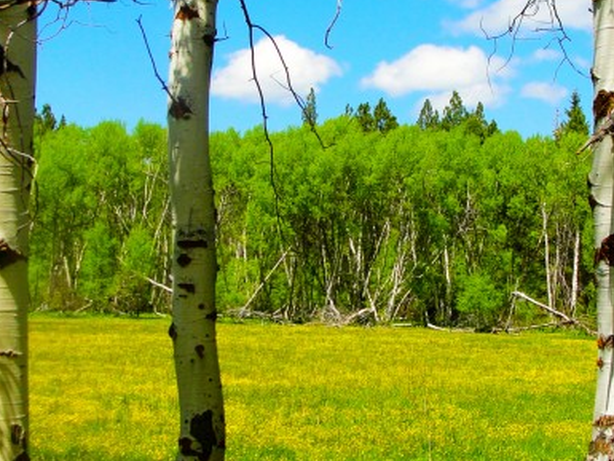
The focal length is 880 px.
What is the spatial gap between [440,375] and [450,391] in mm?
4319

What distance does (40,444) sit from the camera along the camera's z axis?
15.4 m

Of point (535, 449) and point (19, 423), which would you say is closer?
point (19, 423)

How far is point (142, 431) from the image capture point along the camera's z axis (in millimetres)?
17010

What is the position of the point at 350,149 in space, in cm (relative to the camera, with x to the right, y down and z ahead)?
(342, -638, 6938)

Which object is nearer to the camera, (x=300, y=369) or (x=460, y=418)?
(x=460, y=418)

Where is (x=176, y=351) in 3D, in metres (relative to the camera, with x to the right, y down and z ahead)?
(-0.64, 0.59, 4.37)

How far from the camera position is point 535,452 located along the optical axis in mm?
15322

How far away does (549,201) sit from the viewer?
66.9 m

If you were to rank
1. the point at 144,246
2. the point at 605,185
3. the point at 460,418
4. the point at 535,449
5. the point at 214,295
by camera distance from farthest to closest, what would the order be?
the point at 144,246, the point at 460,418, the point at 535,449, the point at 214,295, the point at 605,185

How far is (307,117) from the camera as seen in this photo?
4916 millimetres

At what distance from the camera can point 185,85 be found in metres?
4.38

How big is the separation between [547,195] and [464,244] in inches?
365

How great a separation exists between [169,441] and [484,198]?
56536mm

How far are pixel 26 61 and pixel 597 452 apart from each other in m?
2.53

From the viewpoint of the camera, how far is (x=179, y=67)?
441 cm

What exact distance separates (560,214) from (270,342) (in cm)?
3472

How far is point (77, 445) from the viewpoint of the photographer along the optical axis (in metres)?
15.3

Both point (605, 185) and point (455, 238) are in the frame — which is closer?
point (605, 185)

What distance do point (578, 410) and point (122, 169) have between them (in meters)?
59.4

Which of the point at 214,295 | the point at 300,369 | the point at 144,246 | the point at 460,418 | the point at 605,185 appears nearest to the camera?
the point at 605,185

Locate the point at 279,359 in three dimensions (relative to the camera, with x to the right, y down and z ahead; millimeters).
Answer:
(-1009, 4911, 33601)

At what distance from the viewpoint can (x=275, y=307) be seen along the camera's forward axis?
7637cm
